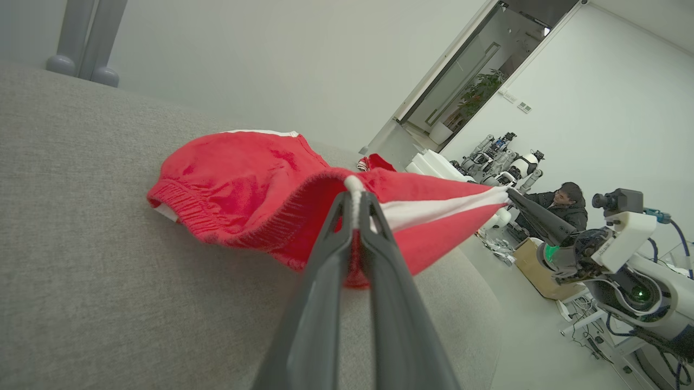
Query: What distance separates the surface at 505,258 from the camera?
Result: roughly 209.4cm
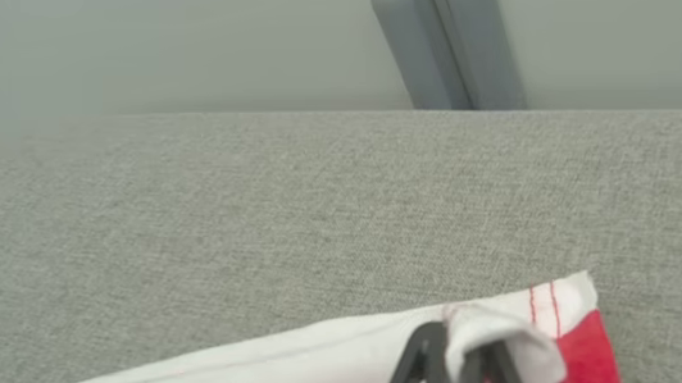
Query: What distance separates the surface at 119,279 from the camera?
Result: roughly 22.3cm
